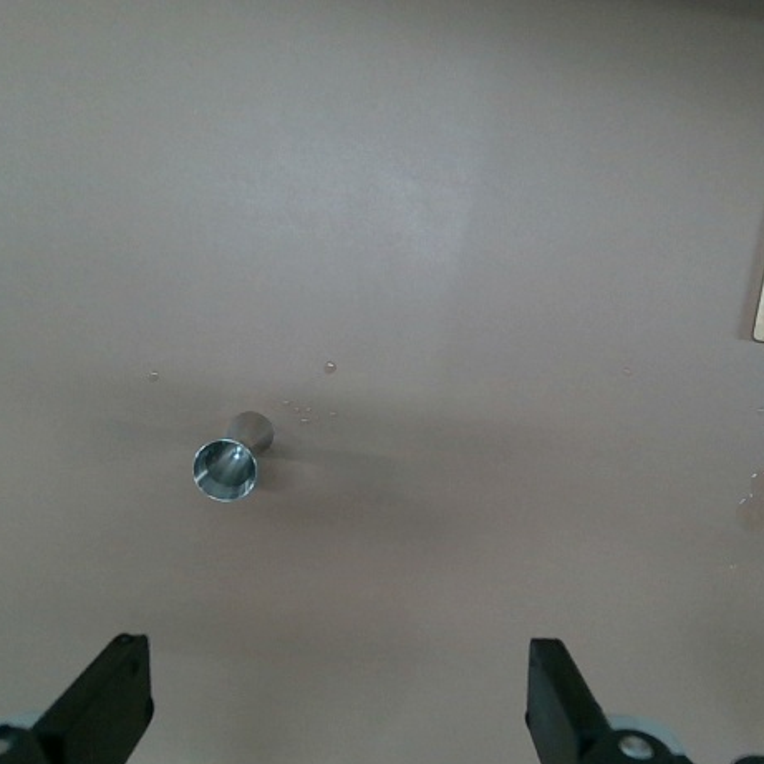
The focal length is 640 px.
Looking at the image, how far left or right of the fingertips is the metal cup at <224, 464>? [centimetres] Just the number. Positive means left.
+11.3
Advance the TCP 56 cm along its approach direction: would it remain short of the metal cup at <224, 464>? Answer yes or no.
No
